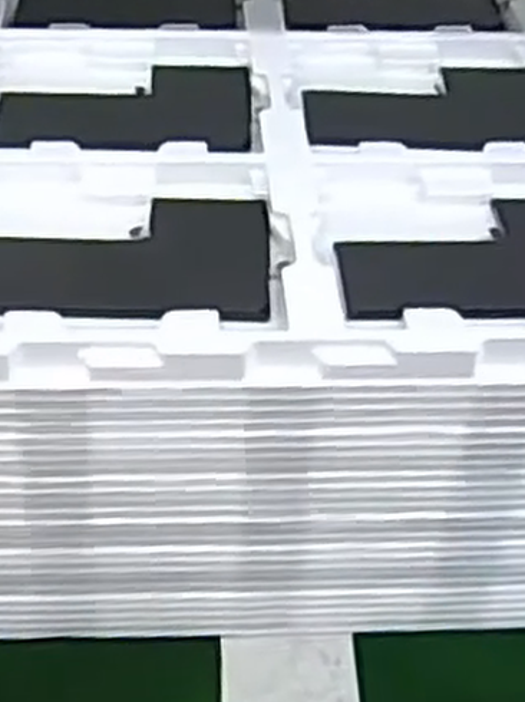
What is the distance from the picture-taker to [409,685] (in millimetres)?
445

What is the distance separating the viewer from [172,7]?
1.748 ft

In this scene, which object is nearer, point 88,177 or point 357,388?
point 357,388

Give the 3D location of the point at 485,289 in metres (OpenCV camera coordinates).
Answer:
(0.077, -0.022, 0.396)

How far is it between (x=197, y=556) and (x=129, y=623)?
4.3cm

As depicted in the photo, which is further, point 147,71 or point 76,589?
point 147,71

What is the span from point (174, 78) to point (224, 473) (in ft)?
0.615

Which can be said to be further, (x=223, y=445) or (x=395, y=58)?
(x=395, y=58)

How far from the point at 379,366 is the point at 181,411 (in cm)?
6.5

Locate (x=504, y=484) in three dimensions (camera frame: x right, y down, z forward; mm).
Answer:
(84, 45, 414)

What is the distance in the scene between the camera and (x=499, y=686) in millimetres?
449

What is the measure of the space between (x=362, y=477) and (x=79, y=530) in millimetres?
99

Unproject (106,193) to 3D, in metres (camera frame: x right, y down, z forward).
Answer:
(-0.059, -0.060, 0.424)

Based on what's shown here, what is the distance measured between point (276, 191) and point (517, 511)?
0.474 feet

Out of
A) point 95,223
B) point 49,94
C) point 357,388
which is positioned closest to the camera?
point 357,388

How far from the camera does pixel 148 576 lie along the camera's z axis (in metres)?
0.425

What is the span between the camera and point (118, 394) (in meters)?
0.365

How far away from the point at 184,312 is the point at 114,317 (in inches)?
0.93

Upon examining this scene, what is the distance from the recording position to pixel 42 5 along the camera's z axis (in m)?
0.526

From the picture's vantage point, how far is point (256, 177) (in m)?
0.433

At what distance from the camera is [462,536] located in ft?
1.418

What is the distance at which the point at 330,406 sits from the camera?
377mm

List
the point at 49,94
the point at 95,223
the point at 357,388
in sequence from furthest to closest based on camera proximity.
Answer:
the point at 49,94 → the point at 95,223 → the point at 357,388
